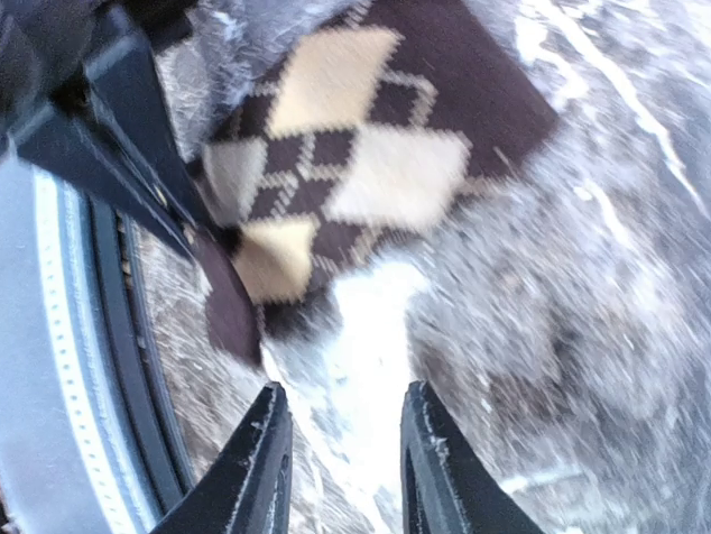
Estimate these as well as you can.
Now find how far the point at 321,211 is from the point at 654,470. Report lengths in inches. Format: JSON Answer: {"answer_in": 6.1}
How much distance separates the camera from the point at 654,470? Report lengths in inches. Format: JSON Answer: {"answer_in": 3.8}
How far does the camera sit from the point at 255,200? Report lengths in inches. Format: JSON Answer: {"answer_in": 5.3}
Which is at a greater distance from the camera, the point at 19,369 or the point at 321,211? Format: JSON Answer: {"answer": "point at 19,369"}
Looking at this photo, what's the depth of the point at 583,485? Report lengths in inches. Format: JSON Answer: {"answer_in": 4.2}
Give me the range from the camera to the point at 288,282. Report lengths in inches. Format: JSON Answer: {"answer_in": 5.5}
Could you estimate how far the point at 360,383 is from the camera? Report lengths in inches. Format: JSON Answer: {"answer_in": 5.4}
